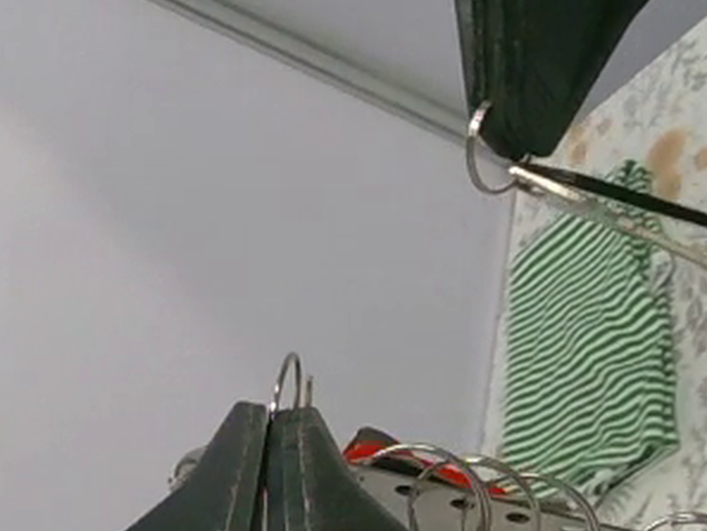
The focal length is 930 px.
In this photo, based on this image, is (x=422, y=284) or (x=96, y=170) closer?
(x=96, y=170)

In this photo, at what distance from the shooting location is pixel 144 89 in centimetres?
89.0

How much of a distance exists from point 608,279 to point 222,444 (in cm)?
66.3

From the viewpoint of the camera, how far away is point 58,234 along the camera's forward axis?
792 millimetres

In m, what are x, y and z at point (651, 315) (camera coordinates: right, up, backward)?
(0.213, -0.036, -0.680)

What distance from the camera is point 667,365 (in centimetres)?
65.3

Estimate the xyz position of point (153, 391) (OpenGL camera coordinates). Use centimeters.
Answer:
(-16.9, -10.7, -77.1)

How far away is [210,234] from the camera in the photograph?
0.857m

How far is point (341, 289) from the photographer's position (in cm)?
89.6

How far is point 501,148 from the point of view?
159 mm

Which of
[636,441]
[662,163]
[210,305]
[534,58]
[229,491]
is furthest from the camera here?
[210,305]

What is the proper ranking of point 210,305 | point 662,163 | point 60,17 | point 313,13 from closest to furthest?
point 662,163
point 210,305
point 60,17
point 313,13

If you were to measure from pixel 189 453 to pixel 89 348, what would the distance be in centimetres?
12.2

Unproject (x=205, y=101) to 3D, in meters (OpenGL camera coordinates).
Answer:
(-0.147, 0.162, -0.916)

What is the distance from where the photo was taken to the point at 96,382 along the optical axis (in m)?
0.752

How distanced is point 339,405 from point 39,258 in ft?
0.971

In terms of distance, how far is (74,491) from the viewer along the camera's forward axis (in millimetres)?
708

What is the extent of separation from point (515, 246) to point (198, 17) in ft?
1.307

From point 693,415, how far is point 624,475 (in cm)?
6.6

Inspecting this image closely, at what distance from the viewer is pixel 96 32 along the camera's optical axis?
2.935ft

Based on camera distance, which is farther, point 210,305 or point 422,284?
point 422,284

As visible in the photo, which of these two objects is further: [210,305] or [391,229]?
[391,229]

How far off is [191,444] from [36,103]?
34.3cm
